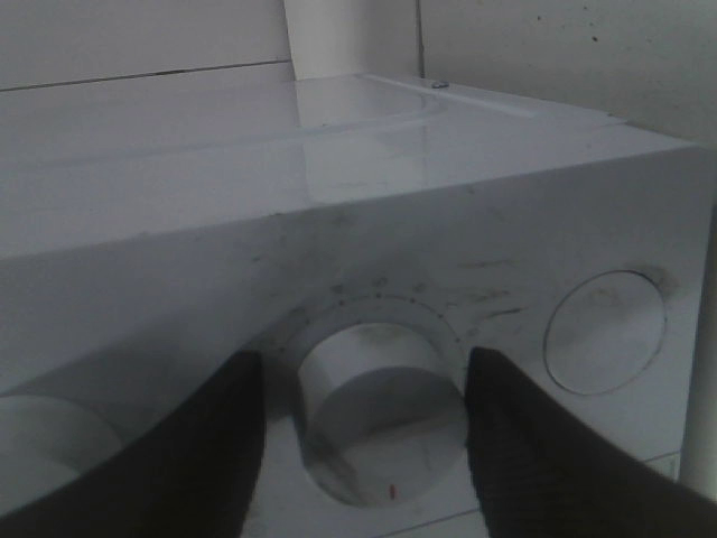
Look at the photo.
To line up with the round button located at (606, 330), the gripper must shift right.
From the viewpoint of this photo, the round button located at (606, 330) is one hundred forty-six millimetres away.
